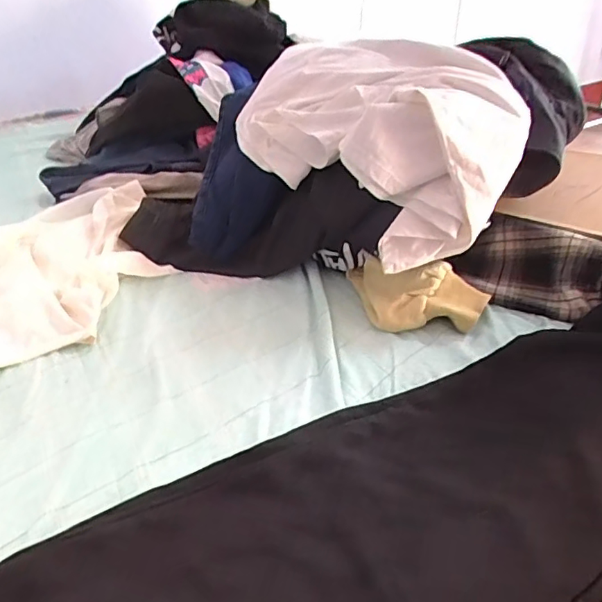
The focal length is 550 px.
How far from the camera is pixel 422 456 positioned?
1.644ft

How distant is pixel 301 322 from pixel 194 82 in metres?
0.63

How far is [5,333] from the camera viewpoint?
2.209ft

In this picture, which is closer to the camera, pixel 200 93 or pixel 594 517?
pixel 594 517

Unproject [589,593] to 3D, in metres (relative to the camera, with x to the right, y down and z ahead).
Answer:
(0.226, 0.229, 0.427)

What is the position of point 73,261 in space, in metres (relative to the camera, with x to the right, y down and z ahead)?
(-0.324, -0.057, 0.775)

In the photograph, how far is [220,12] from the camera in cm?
113.9

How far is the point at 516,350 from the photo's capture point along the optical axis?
58.8 cm

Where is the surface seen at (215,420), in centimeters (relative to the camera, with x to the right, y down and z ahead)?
(-8.6, 12.0, 54.9)

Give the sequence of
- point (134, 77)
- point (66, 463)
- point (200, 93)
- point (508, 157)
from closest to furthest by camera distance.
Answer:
1. point (66, 463)
2. point (508, 157)
3. point (200, 93)
4. point (134, 77)

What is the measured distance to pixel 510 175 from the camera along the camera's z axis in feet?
2.08

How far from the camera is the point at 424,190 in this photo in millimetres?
646

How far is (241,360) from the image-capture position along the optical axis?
62.7cm

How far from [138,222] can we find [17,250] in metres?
0.18

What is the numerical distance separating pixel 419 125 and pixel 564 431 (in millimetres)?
364

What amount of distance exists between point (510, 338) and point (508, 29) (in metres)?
1.72

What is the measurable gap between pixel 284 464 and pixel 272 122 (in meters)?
0.46

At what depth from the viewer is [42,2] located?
4.804 ft

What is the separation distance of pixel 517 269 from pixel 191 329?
430mm

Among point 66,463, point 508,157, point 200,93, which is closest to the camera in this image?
point 66,463

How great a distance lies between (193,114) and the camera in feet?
3.50

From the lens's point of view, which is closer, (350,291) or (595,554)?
(595,554)

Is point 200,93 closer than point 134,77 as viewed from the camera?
Yes
